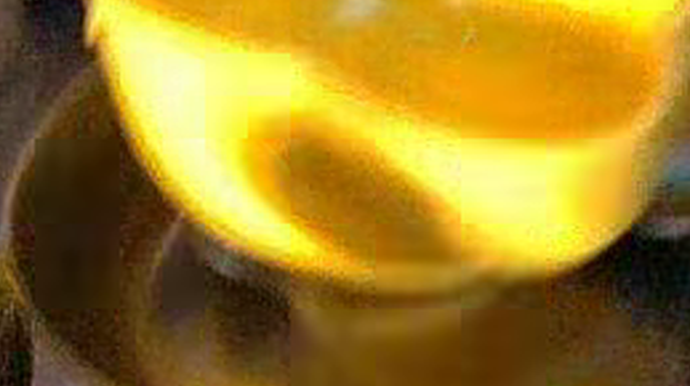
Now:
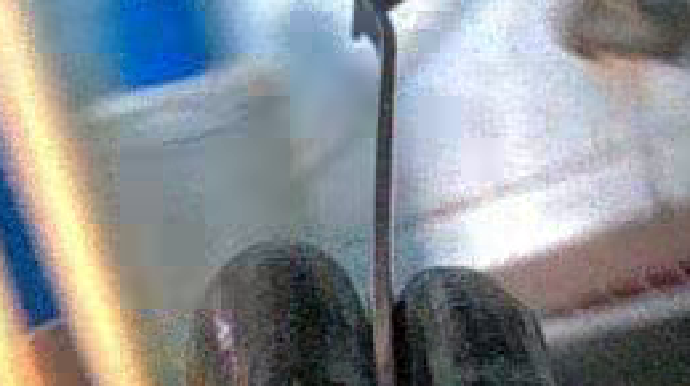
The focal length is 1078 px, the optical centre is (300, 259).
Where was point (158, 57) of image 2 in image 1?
out of view
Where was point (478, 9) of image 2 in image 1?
out of view
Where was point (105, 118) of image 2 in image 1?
out of view
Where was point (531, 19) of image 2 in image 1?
out of view
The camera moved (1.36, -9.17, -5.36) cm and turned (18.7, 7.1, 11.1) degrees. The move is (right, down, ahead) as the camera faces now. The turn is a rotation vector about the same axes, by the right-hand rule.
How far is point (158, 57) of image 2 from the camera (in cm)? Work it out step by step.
Same point in image 1: out of view, so can't triangulate
Estimated depth ~ 30.8 cm
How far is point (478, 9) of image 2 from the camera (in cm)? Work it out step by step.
Same point in image 1: out of view, so can't triangulate
Estimated depth ~ 51.0 cm
